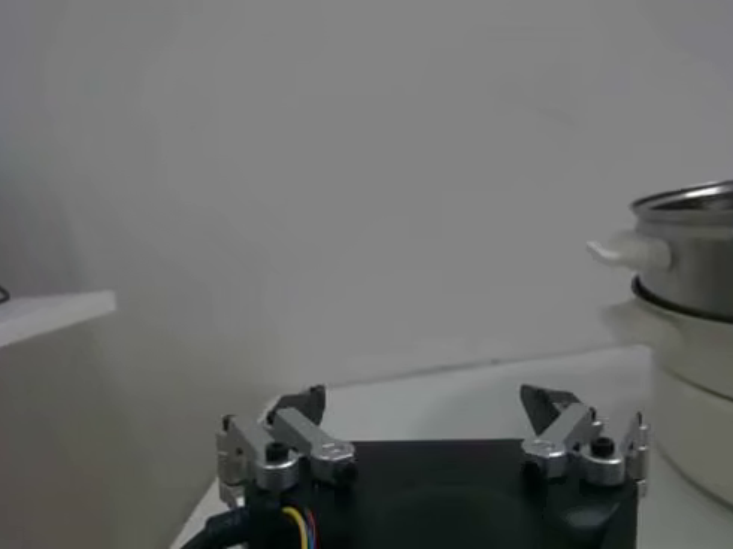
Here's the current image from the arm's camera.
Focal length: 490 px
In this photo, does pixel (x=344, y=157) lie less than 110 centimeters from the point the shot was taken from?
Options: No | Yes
Yes

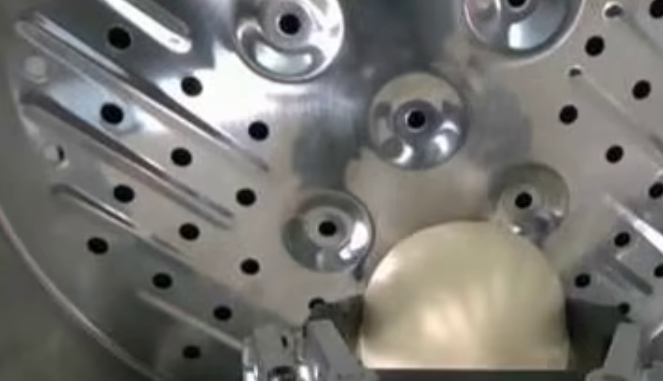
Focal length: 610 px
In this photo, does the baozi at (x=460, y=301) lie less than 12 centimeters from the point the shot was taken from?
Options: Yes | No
No

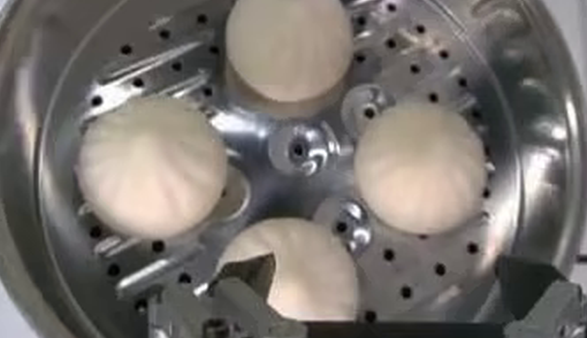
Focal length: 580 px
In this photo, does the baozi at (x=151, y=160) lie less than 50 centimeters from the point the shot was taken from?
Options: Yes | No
Yes

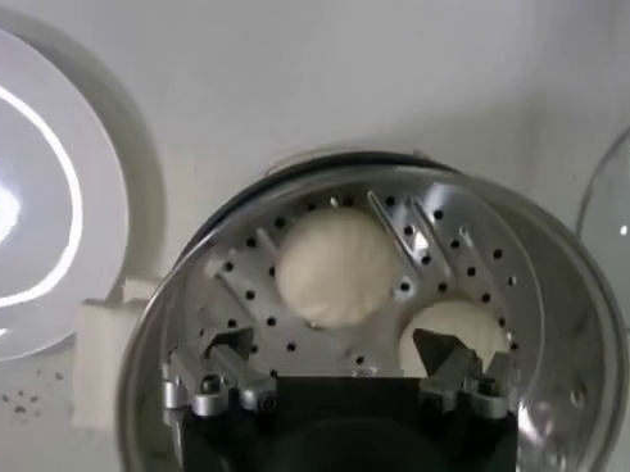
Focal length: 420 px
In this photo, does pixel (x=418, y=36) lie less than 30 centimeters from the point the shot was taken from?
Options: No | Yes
No

